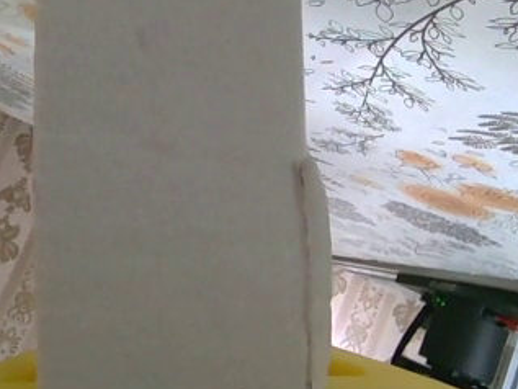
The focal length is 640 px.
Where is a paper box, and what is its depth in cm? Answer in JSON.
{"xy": [169, 108], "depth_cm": 6.3}
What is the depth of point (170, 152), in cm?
6.3
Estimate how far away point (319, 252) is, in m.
0.065
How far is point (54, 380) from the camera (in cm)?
6.1
